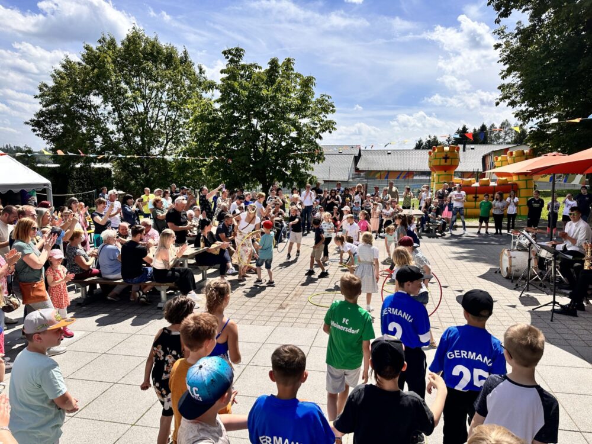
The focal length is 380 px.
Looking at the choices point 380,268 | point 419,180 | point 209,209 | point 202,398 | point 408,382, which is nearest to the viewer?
point 202,398

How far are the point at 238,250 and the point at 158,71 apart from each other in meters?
26.3

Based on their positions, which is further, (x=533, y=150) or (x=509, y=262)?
(x=533, y=150)

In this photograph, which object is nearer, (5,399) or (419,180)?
(5,399)

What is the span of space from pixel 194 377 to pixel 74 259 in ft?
23.6

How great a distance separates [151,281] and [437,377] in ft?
21.7

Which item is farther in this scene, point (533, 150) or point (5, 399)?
point (533, 150)

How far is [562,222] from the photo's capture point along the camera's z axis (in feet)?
67.2

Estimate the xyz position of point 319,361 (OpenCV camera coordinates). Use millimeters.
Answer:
(352, 2048, 5613)

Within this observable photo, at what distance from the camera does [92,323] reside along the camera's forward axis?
7.15 meters

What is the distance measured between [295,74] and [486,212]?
43.4ft

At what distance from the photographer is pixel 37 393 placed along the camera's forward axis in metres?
2.88

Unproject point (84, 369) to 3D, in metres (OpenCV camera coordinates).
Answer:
(-2.99, 2.09, 5.42)

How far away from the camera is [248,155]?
69.9ft

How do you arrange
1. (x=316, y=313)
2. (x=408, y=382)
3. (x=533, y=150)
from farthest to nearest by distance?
(x=533, y=150)
(x=316, y=313)
(x=408, y=382)

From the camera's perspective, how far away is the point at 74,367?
546 cm

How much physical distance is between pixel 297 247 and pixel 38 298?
26.7 feet

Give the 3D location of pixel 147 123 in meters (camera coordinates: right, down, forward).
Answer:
(-12.24, -8.10, 31.41)

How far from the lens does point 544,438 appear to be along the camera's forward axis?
247 cm

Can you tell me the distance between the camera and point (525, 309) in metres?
7.86

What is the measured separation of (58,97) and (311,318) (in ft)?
107

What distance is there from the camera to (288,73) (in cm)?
2258

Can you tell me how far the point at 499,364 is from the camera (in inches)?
124
